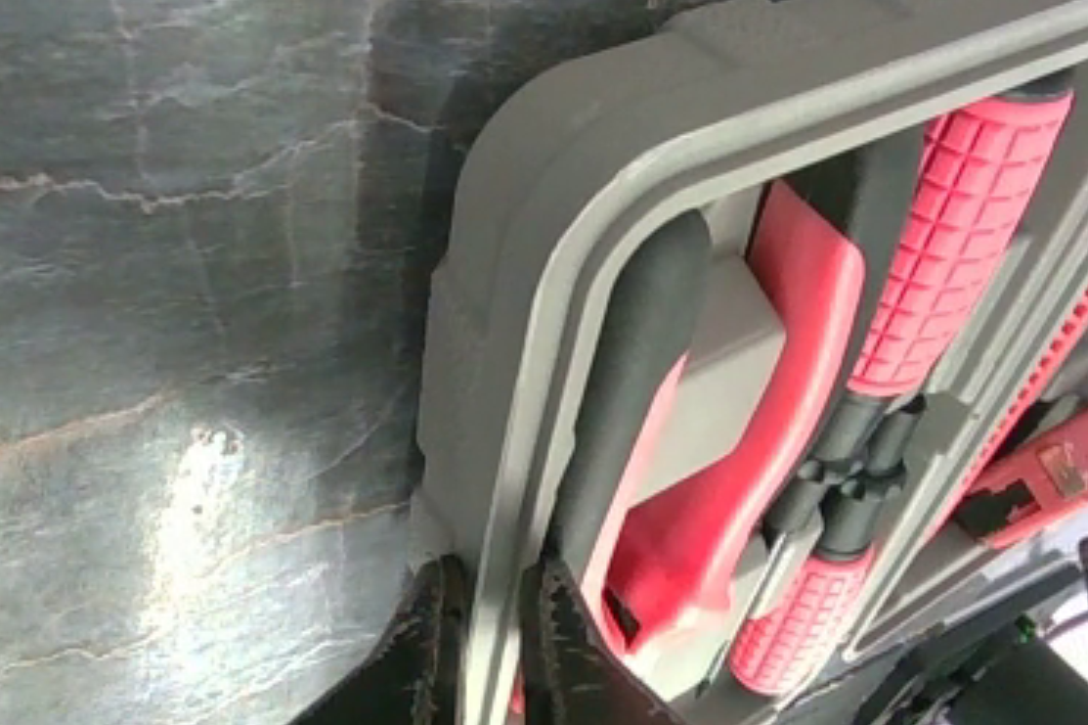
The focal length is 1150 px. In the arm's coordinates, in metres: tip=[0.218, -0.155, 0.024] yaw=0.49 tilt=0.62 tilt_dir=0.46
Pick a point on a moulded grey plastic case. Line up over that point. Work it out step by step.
Moulded grey plastic case: at (637, 136)
Spot straight below the gripper: (404, 481)
Offset right in the picture ≈ 0.014 m
Offset up in the picture ≈ 0.066 m
Picture right, in the arm's axes = (cos(yaw), sin(yaw)) = (cos(0.49), sin(0.49)) = (0.882, 0.471)
Picture up, in the arm's axes = (-sin(yaw), cos(yaw)) = (-0.471, 0.882)
Move = offset right × picture right + offset up × picture up = 0.014 × (0.882, 0.471) + 0.066 × (-0.471, 0.882) = (-0.019, 0.065) m
Goal = tip + move = (0.218, -0.155) + (-0.019, 0.065) = (0.199, -0.090) m
Distance to move = √((-0.019)² + 0.065²) = 0.068 m
Lined up to begin with (within 0.02 m)? 0.068 ≥ 0.02, so no
